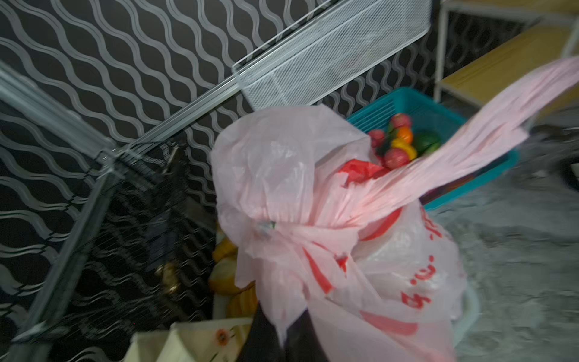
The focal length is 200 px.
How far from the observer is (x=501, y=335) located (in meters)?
0.35

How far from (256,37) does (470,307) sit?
0.61m

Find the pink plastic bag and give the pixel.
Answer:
(313, 188)

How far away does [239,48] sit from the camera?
46.9cm

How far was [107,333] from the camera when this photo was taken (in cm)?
34.4

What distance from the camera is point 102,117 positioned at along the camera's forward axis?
1.571ft

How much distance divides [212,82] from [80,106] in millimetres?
293

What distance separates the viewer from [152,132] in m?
0.50

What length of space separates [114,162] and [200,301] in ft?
1.34

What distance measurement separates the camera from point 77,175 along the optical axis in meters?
0.43

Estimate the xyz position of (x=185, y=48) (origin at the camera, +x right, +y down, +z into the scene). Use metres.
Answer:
(-0.217, -0.248, 0.446)

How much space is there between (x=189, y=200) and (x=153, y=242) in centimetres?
26.5

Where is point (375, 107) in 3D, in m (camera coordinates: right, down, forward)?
(0.291, -0.185, 0.644)

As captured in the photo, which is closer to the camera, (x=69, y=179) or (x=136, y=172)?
(x=69, y=179)

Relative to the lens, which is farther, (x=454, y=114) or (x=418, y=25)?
(x=454, y=114)

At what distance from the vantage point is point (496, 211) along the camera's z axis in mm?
445

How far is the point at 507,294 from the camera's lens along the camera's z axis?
37.1cm

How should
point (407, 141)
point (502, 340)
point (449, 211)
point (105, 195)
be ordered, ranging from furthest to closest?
1. point (407, 141)
2. point (449, 211)
3. point (105, 195)
4. point (502, 340)
